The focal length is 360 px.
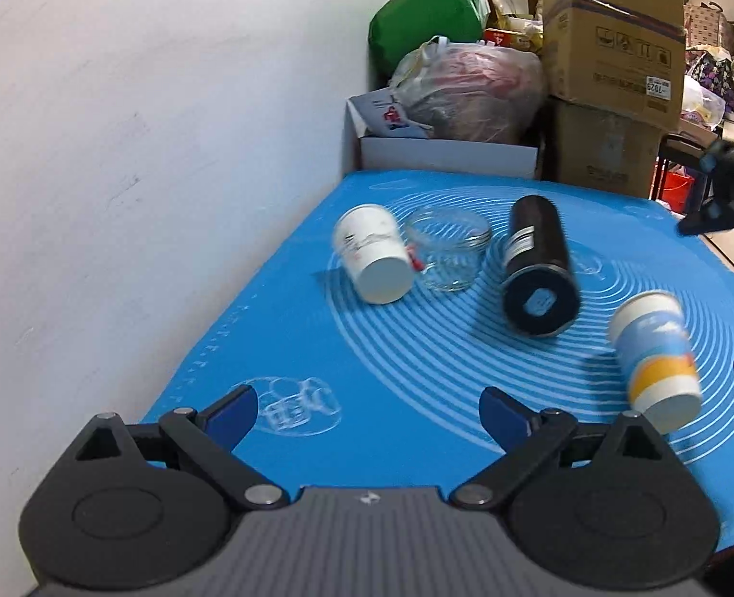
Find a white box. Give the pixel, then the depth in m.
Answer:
[446,150], 0.674 m

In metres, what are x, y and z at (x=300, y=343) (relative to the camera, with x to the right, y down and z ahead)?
(-0.055, 0.037, 0.291)

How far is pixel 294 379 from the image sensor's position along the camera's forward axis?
258 millimetres

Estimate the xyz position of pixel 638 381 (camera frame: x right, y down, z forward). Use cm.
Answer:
(18.2, 5.5, 18.5)

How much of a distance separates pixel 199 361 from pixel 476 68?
2.508 feet

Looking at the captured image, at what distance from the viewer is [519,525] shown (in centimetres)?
4.8

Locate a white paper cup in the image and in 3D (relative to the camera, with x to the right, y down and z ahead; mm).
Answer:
[374,253], at (7, -39, 306)

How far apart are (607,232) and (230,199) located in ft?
1.694

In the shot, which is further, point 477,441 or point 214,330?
point 214,330

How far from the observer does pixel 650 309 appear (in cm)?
20.3

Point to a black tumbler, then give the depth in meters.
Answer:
(537, 267), 0.248 meters

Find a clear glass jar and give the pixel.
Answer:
[449, 253]

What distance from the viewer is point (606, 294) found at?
32.1 cm

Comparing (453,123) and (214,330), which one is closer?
(214,330)

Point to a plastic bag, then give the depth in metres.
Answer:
(470, 87), 0.653 metres

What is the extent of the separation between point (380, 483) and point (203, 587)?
169 mm

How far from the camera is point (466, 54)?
64.6 cm

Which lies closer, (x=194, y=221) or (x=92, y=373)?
(x=92, y=373)

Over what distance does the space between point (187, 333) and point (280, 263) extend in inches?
5.55

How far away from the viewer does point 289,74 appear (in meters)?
0.431

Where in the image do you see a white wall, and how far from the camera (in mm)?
(129, 183), 224 mm

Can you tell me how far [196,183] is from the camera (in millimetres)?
301

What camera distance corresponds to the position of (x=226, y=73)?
306mm
